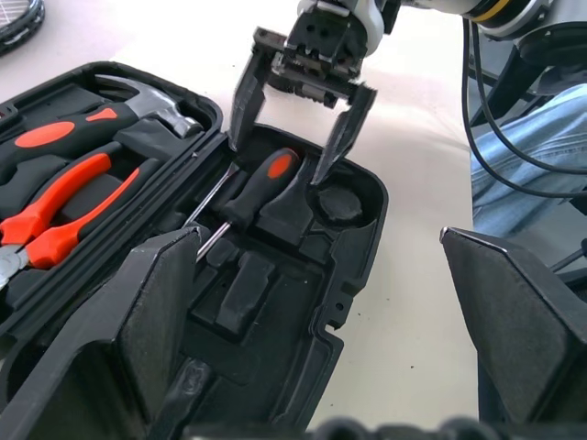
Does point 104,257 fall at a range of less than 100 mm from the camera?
no

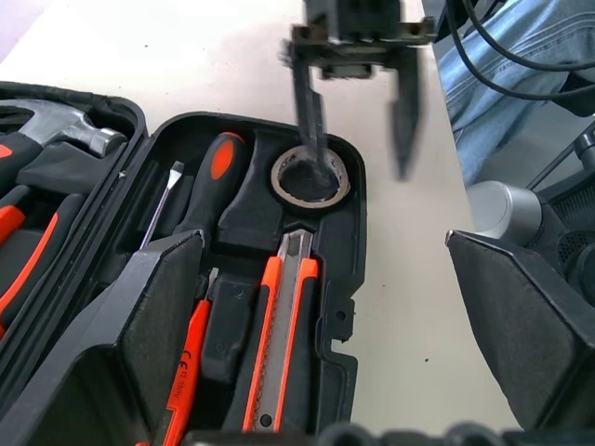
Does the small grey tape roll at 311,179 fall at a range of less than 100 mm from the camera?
no

